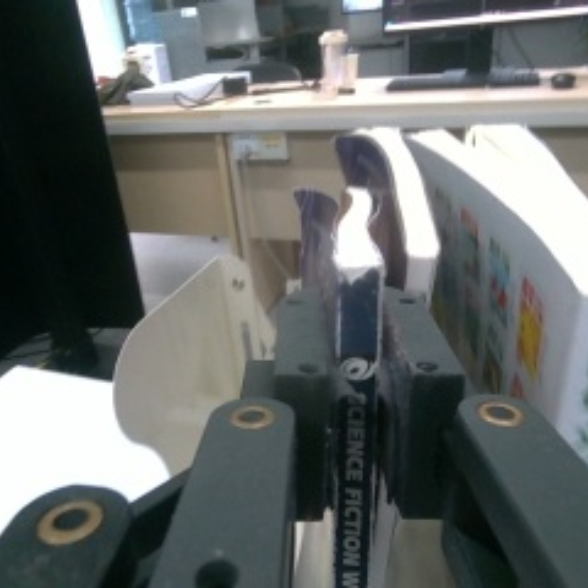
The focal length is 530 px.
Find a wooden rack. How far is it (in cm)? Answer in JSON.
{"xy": [184, 344], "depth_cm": 35.5}
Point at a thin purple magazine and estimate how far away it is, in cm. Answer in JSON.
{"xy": [356, 478], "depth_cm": 8.7}
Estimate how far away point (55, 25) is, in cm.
120.9
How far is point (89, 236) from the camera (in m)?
1.477
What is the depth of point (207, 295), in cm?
37.6
